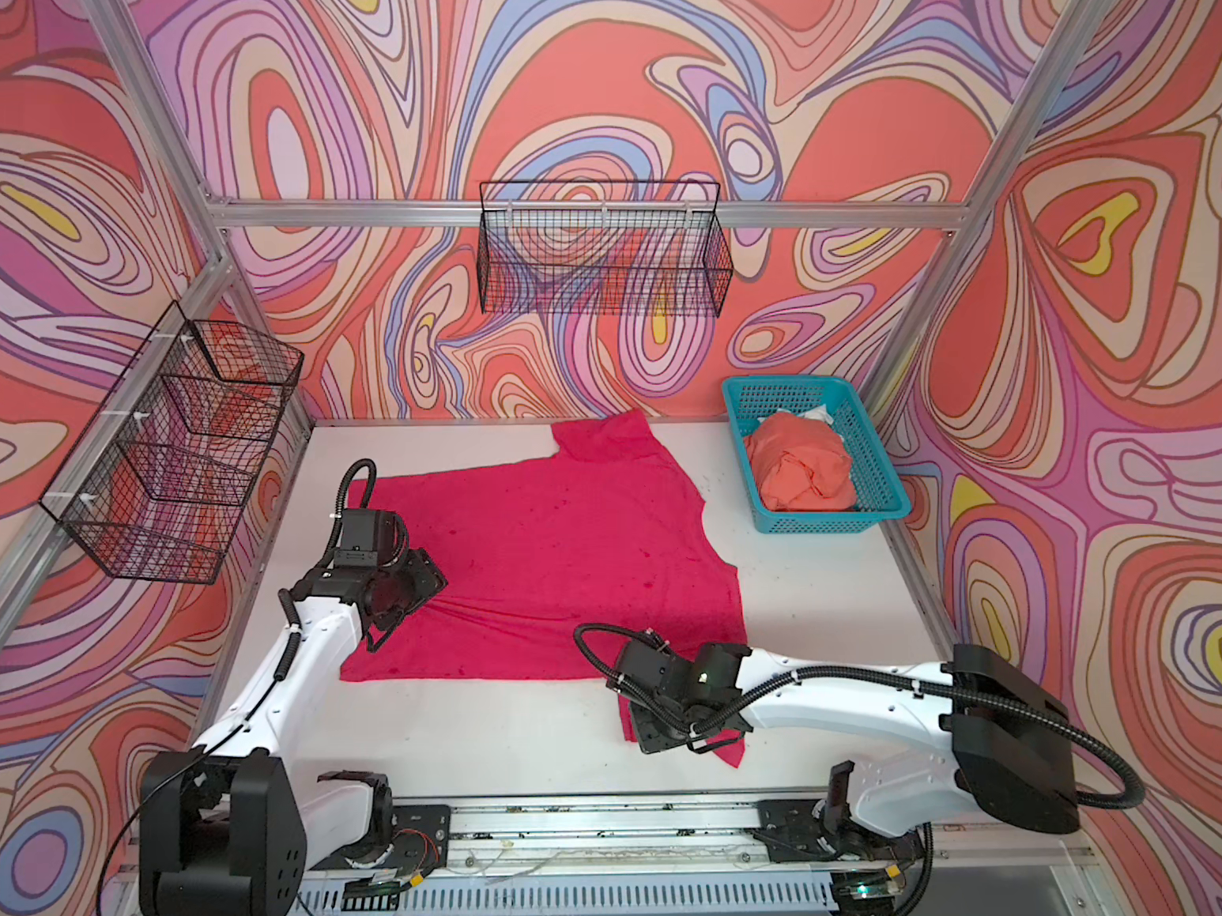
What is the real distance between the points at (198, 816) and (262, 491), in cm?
76.2
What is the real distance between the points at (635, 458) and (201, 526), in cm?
75.4
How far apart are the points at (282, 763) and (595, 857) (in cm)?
48.9
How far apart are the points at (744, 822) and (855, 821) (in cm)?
18.5
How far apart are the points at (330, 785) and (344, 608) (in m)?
0.220
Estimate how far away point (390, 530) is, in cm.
69.9
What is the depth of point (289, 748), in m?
0.454
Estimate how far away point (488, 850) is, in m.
0.739
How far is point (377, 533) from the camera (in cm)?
68.3
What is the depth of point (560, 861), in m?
0.733
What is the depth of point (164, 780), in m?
0.397
